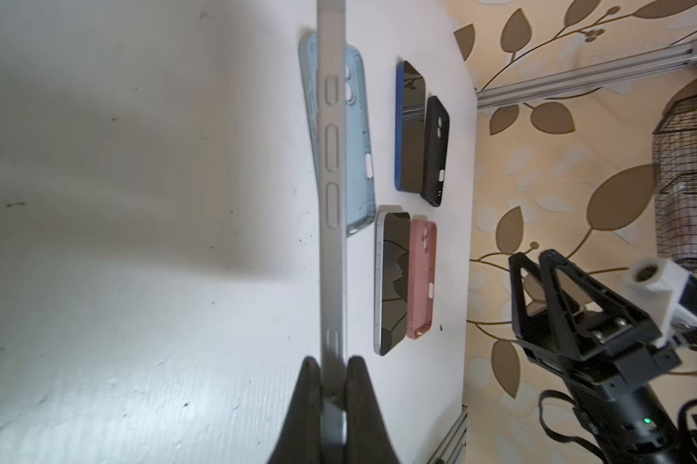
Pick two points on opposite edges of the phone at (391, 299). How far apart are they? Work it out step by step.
Real size: about 14.6 cm
Edges: (390, 349), (393, 212)
Apparent size = sqrt((393 - 390)^2 + (349 - 212)^2) = 137 px
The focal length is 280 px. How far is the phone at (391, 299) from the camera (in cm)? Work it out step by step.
Depth = focal length * real size / apparent size = 280 * 14.6 / 137 = 29.8 cm
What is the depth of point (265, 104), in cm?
18.1
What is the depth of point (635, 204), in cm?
55.4
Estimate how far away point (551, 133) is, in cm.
66.1
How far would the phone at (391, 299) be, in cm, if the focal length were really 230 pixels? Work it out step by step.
Depth = focal length * real size / apparent size = 230 * 14.6 / 137 = 24.5 cm
